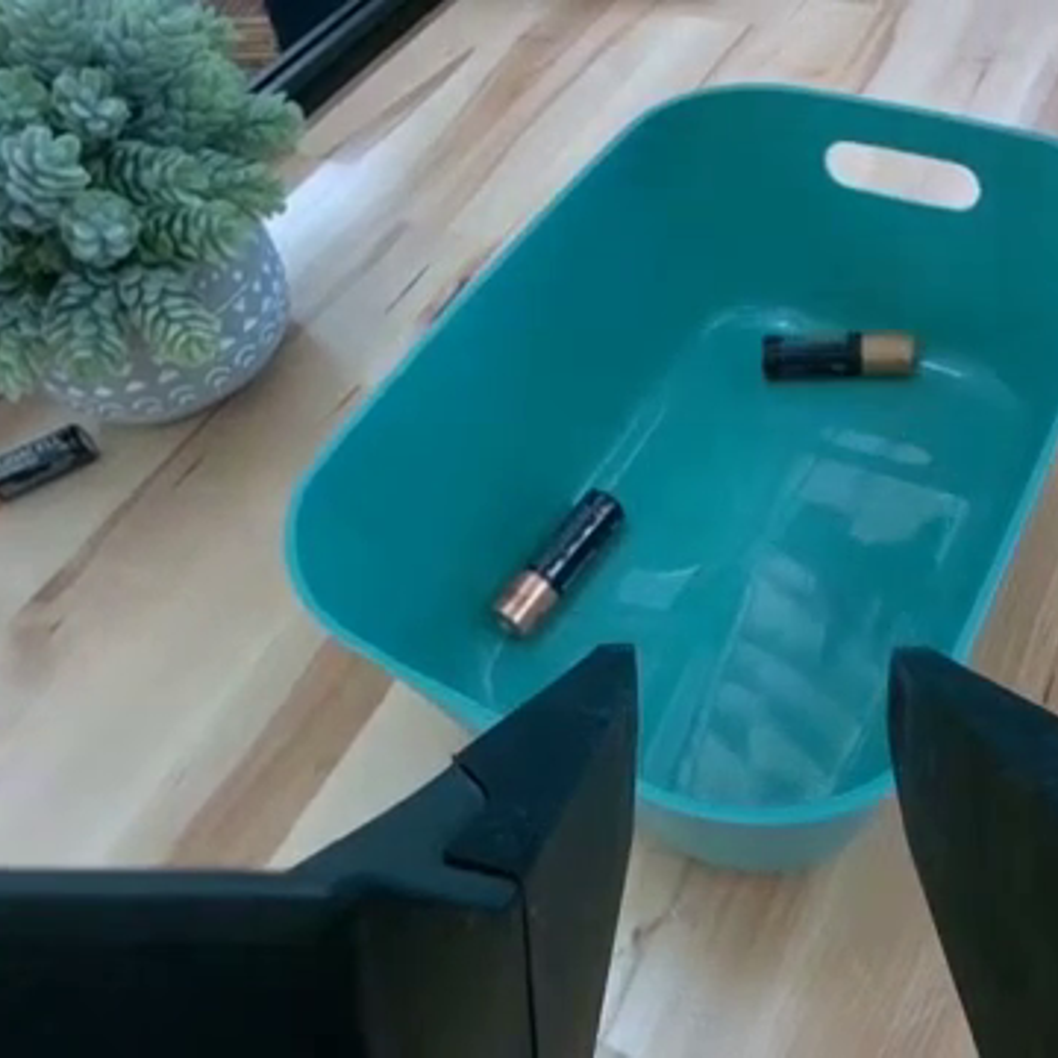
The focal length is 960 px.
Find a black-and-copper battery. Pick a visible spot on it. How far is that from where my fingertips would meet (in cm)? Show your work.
Where the fingertips would meet: pixel (764, 705), depth ≈ 11.0 cm
Black-and-copper battery: pixel (533, 592), depth ≈ 26.3 cm
Forward = object depth − fingertip depth = 26.3 − 11.0 = 15.3 cm
Right of the fingertips ≈ -4.9 cm
Down from the fingertips ≈ -0.4 cm
Total distance = √(forward² + right² + down²) = √(15.3² + (-4.9)² + (-0.4)²) = 16.1 cm
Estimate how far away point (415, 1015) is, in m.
0.04
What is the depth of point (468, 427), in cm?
25.0
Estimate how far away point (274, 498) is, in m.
0.32
